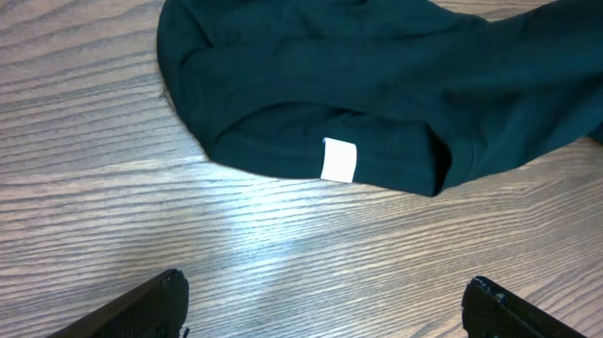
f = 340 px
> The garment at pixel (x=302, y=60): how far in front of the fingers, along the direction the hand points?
8.1 in
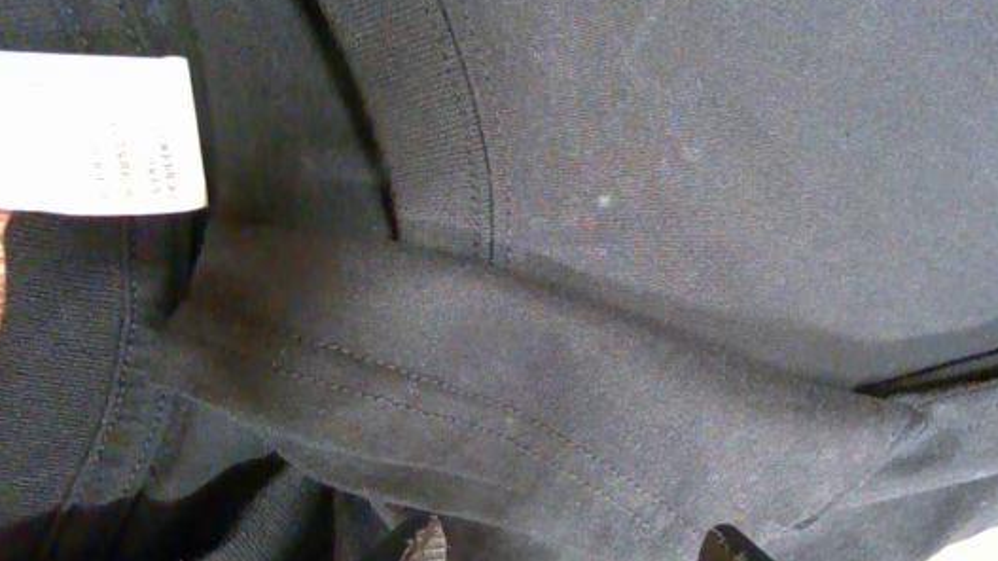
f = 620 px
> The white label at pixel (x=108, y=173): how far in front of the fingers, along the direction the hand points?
1.5 in
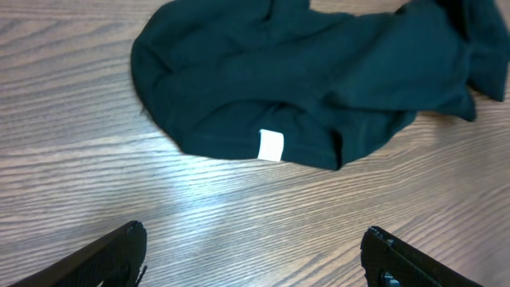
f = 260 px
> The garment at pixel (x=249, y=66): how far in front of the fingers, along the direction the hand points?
9.1 in
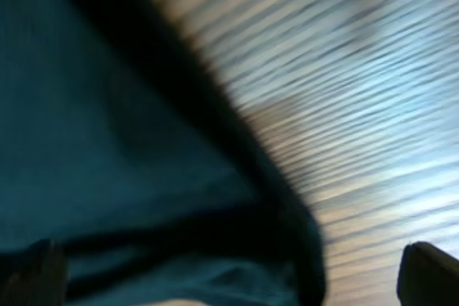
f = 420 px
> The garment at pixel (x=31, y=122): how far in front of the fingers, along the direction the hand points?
2.5 in
